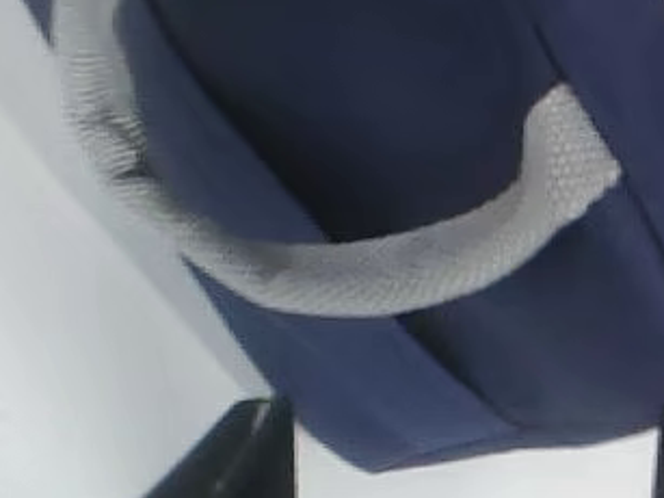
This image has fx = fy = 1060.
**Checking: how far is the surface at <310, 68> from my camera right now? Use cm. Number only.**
24.4

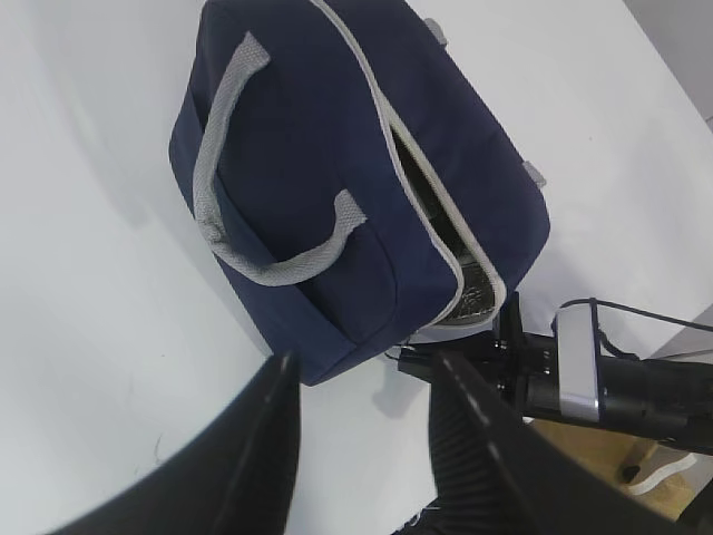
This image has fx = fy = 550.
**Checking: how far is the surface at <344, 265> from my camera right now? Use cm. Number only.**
33.2

